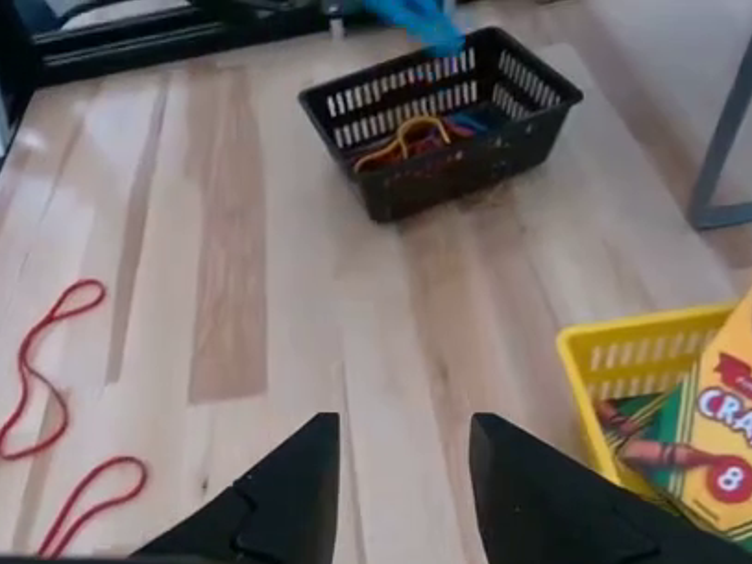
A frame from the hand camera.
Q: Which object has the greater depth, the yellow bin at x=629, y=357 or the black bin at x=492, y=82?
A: The black bin.
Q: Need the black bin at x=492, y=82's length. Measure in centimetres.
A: 16.2 centimetres.
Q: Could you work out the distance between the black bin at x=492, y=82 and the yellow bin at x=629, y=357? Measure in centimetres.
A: 26.5 centimetres.
